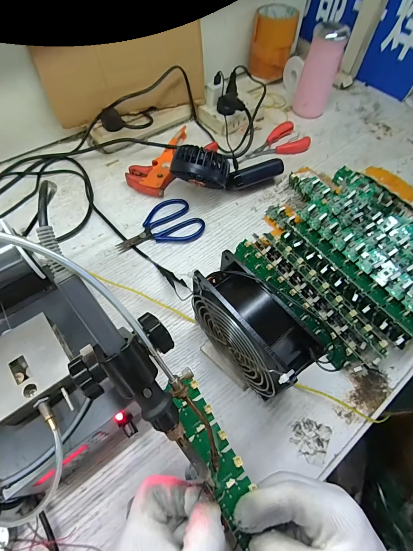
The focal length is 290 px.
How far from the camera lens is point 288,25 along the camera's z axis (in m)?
0.55

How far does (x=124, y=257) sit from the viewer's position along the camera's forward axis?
1.333 ft

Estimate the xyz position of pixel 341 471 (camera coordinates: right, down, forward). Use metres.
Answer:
(0.325, 0.470, 0.701)

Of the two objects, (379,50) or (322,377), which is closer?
(322,377)

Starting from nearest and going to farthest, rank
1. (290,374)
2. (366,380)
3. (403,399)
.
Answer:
(290,374), (366,380), (403,399)

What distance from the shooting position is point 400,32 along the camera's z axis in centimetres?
55.1

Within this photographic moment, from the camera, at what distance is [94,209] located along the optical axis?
17.36 inches

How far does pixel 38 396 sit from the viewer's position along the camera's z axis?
0.751ft

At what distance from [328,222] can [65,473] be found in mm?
408

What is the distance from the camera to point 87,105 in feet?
1.58

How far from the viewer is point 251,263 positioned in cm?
39.5

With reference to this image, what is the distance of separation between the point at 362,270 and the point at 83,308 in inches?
12.71

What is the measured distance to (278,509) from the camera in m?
0.20

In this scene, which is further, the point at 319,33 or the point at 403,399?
the point at 403,399

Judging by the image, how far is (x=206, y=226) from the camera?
1.441 ft

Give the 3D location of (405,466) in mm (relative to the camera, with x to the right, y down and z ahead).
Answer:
(495, 474, 725)

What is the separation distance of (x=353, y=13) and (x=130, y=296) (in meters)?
0.70

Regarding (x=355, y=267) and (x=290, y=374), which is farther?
(x=355, y=267)

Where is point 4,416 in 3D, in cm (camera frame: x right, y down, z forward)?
(-15.1, 10.5, 21.8)

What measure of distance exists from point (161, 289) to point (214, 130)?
344mm

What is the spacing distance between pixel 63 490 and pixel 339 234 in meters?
0.41

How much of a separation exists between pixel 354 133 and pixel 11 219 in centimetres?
61.4

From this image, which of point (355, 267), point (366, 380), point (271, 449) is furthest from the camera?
point (355, 267)
